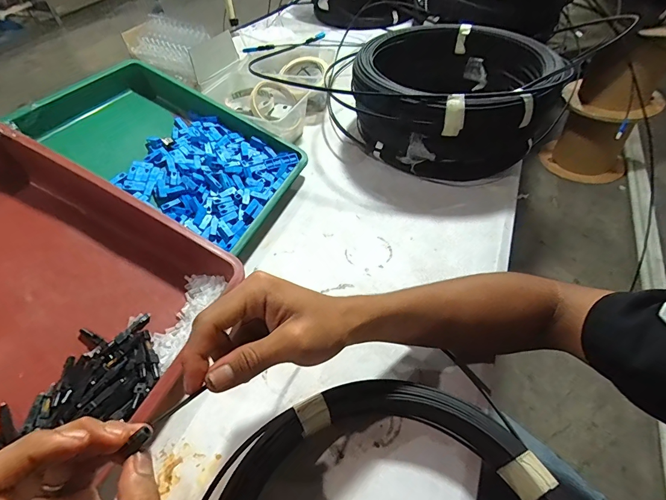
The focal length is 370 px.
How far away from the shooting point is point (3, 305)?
1.202ft

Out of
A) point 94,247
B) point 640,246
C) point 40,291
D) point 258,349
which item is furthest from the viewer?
point 640,246

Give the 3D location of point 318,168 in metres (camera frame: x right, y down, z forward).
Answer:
(-0.024, -0.129, 0.588)

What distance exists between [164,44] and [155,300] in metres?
0.462

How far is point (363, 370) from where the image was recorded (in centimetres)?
37.3

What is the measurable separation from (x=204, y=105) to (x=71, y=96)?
0.562 ft

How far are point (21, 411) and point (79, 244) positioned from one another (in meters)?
0.176

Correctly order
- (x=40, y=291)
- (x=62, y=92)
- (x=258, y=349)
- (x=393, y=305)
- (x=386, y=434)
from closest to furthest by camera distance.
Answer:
1. (x=258, y=349)
2. (x=393, y=305)
3. (x=386, y=434)
4. (x=40, y=291)
5. (x=62, y=92)

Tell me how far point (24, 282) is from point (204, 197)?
0.209m

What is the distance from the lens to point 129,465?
20.4 centimetres

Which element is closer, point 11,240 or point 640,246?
point 11,240

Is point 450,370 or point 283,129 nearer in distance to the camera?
point 450,370

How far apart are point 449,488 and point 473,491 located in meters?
0.019

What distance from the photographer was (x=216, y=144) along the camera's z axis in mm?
540

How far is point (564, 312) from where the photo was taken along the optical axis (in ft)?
1.074

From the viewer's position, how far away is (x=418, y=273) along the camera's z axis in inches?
17.42

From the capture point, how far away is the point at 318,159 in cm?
60.3

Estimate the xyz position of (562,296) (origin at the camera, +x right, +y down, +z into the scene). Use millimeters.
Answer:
(207, 42, 333)

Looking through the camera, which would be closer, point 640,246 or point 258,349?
point 258,349

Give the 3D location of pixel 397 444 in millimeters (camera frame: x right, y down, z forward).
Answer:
(56, 169, 322)

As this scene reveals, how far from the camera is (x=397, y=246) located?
47.3 cm

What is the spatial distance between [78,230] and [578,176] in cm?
191.1

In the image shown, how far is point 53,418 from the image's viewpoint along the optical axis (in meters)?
0.320
